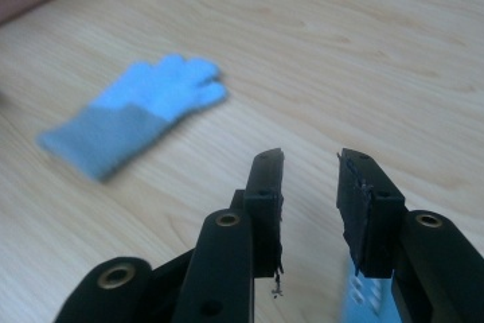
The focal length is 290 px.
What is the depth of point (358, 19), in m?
0.30
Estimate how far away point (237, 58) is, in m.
0.26
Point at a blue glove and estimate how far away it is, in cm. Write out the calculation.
Pixel: (168, 89)
Edges: (63, 159), (207, 61)
Size in the image = √((207 − 63)² + (159 − 61)²) = 174 px
Actual size ≈ 12.8 cm
Depth = focal length × actual size / size in the image = 290 × 12.8 / 174 = 21.3 cm
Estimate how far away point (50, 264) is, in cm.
16.8
